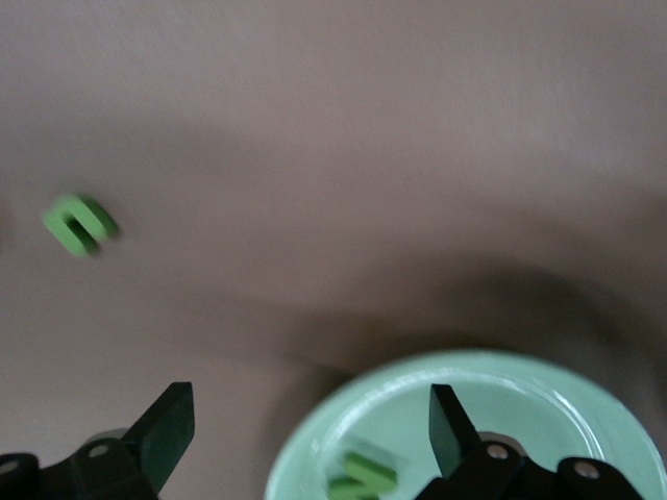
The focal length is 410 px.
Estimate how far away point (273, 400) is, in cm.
21.7
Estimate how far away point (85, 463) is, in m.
0.100
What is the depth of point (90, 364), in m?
0.216
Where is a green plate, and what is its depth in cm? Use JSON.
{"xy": [528, 400], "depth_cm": 20.5}
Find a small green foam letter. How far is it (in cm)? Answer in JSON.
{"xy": [77, 221], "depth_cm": 19.4}
